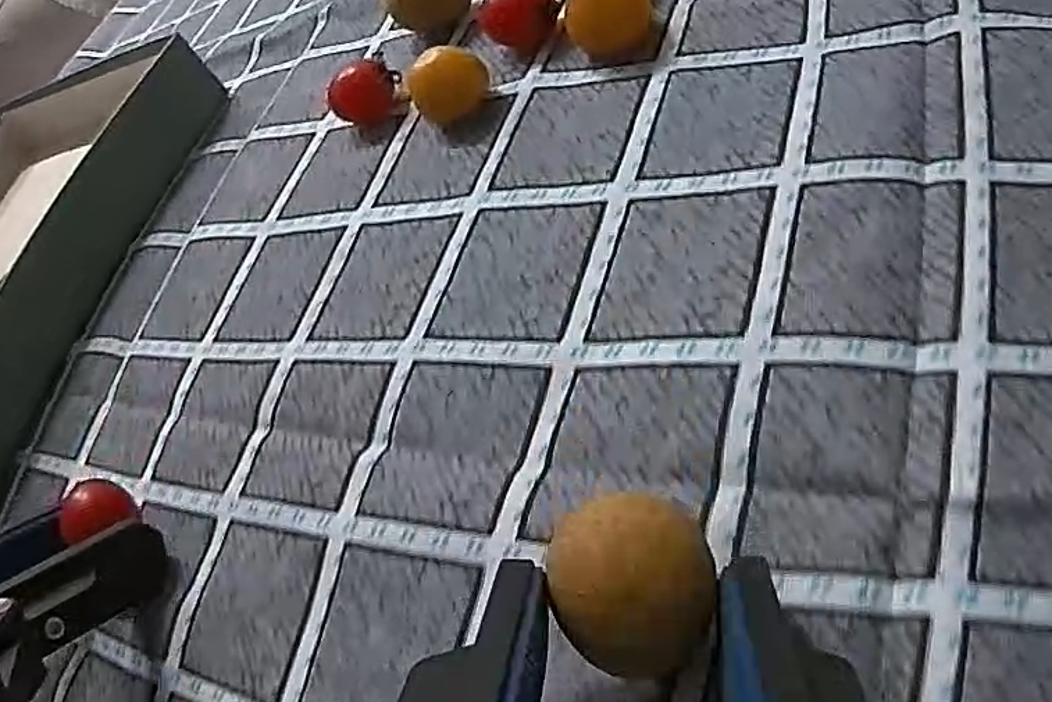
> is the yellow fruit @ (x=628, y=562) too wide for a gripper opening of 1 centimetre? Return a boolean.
True
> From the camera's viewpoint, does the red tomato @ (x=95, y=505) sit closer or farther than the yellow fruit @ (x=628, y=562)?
farther
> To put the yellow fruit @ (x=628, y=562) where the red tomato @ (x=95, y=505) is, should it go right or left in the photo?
left
